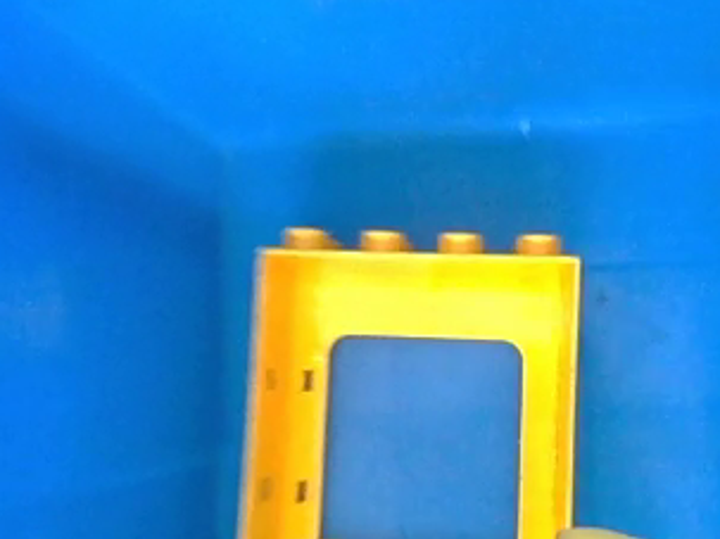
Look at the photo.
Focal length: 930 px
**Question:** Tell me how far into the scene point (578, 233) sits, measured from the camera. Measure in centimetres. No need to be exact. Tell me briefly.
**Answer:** Looks like 21 centimetres.

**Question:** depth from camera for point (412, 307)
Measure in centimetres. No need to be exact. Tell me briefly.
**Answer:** 21 centimetres.

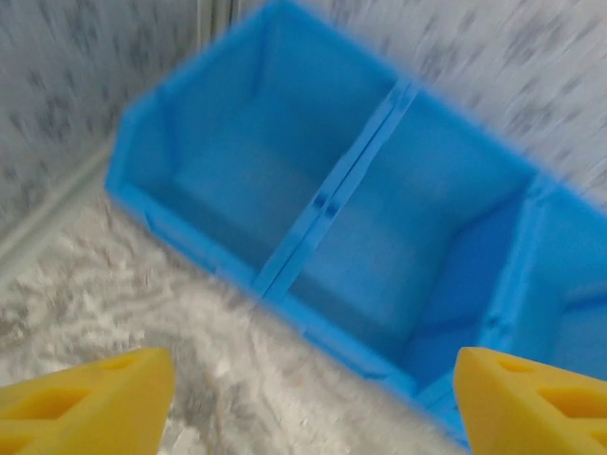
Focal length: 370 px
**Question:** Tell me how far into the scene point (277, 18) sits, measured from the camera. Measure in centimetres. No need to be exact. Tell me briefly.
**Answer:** Looks like 35 centimetres.

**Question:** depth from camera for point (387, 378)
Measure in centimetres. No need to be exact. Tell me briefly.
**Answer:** 29 centimetres.

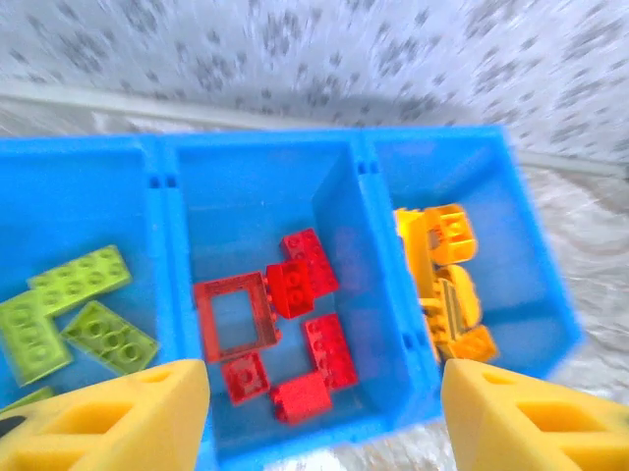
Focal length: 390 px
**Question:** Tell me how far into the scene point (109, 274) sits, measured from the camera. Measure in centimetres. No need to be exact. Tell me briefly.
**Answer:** Looks like 31 centimetres.

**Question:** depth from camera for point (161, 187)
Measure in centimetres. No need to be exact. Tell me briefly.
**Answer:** 25 centimetres.

